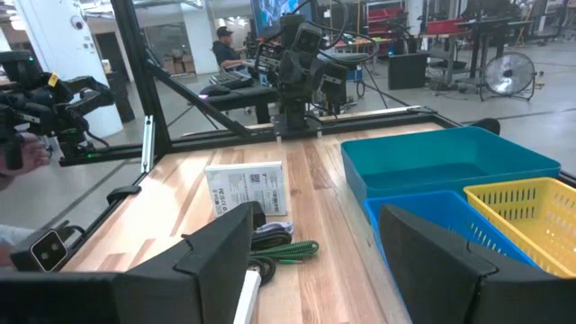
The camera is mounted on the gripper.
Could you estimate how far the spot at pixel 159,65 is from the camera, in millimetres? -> approx. 719 mm
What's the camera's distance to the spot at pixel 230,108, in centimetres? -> approx. 117.1 cm
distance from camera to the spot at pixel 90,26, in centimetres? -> approx. 376.4 cm
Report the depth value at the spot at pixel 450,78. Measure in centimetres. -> approx. 400.3 cm
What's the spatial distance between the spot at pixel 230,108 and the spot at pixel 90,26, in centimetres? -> approx. 384.3 cm
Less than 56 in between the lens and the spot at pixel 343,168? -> yes
